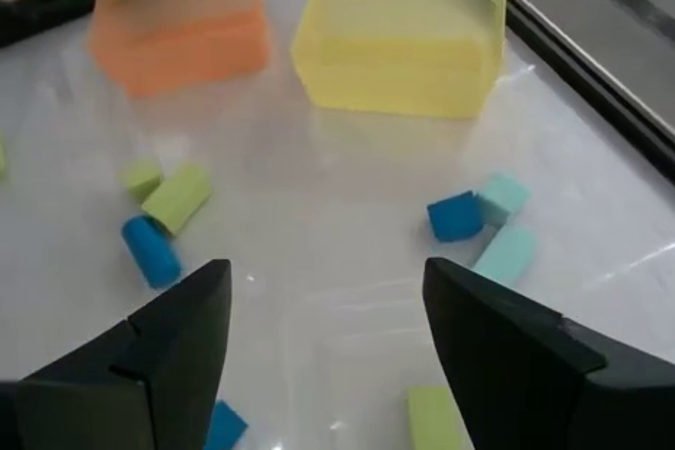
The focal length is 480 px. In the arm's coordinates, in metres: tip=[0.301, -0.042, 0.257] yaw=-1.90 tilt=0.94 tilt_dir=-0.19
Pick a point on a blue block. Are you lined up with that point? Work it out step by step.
Blue block: at (457, 220)
Going straight down, the gripper lands at: (383, 432)
Offset right in the picture ≈ 0.074 m
Offset up in the picture ≈ 0.149 m
Picture right, in the arm's axes = (cos(yaw), sin(yaw)) = (cos(-1.90), sin(-1.90)) = (-0.323, -0.946)
Picture up, in the arm's axes = (-sin(yaw), cos(yaw)) = (0.946, -0.323)
Move = offset right × picture right + offset up × picture up = 0.074 × (-0.323, -0.946) + 0.149 × (0.946, -0.323) = (0.117, -0.118) m
Target = tip + move = (0.301, -0.042) + (0.117, -0.118) = (0.418, -0.160) m
Length of the move = √(0.117² + (-0.118)²) = 0.166 m
Lined up (within 0.02 m)? 0.166 ≥ 0.02, so no
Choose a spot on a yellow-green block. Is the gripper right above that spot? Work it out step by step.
Yellow-green block: at (175, 200)
Going straight down, the gripper lands at: (383, 432)
Offset right in the picture ≈ -0.162 m
Offset up in the picture ≈ 0.186 m
Picture right, in the arm's axes = (cos(yaw), sin(yaw)) = (cos(-1.90), sin(-1.90)) = (-0.323, -0.946)
Picture up, in the arm's axes = (-sin(yaw), cos(yaw)) = (0.946, -0.323)
Move = offset right × picture right + offset up × picture up = -0.162 × (-0.323, -0.946) + 0.186 × (0.946, -0.323) = (0.228, 0.093) m
Target = tip + move = (0.301, -0.042) + (0.228, 0.093) = (0.529, 0.051) m
Length of the move = √(0.228² + 0.093²) = 0.246 m
Lined up (within 0.02 m)? 0.246 ≥ 0.02, so no
